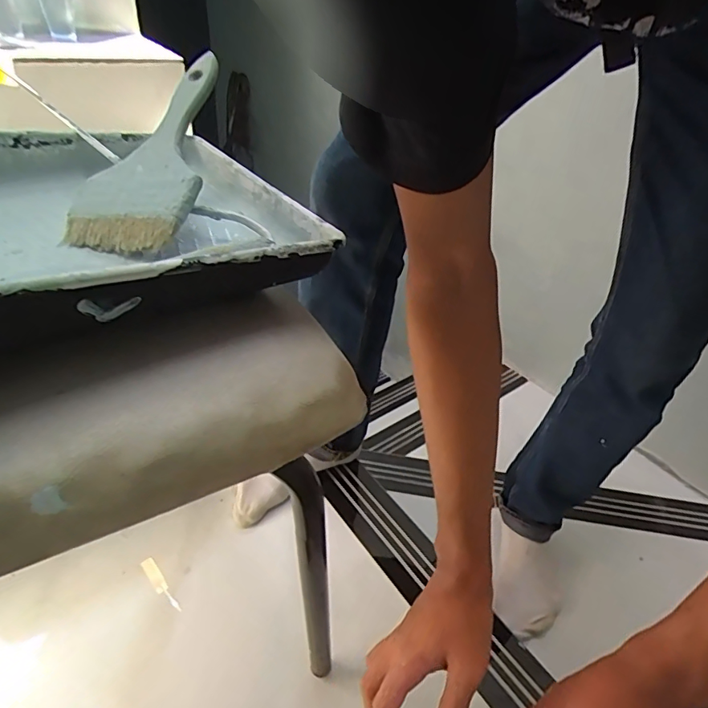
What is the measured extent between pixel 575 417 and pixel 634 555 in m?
0.42

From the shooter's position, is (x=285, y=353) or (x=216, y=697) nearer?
(x=285, y=353)

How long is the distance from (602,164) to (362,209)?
0.55 metres

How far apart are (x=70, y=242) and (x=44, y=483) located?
18.9 cm

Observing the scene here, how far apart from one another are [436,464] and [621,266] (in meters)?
0.35

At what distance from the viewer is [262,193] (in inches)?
15.43

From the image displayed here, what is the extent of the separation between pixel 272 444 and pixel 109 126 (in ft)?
2.98

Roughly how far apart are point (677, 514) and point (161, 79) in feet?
4.83

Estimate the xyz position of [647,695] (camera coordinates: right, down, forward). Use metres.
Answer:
(0.203, 0.236, 0.335)

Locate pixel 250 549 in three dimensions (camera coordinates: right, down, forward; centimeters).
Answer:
(-15.4, 29.0, 71.7)

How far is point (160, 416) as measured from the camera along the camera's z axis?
25.6cm

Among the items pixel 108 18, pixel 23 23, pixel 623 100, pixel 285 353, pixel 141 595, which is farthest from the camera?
pixel 108 18

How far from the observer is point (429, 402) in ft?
1.33

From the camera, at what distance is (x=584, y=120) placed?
81.0 cm

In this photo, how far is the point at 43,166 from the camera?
0.42 m

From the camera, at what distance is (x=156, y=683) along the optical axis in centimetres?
58.6

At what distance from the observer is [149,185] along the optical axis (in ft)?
1.10

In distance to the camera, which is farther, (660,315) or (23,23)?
(23,23)

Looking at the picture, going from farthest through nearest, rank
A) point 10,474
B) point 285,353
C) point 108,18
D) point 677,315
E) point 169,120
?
1. point 108,18
2. point 677,315
3. point 169,120
4. point 285,353
5. point 10,474

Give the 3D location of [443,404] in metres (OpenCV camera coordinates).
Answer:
(0.073, 0.041, 0.395)

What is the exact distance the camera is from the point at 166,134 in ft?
1.21

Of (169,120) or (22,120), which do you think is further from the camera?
(22,120)

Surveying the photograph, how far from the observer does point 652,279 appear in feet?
1.75
